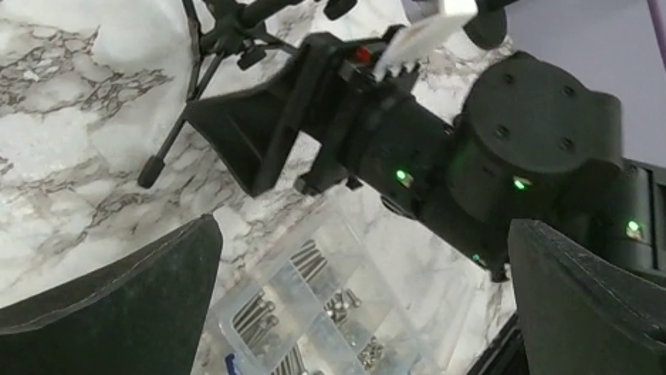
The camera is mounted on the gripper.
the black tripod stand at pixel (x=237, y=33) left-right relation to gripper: left
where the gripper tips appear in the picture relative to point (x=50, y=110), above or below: below
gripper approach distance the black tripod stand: 0.227 metres
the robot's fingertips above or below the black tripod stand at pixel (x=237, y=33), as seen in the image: below
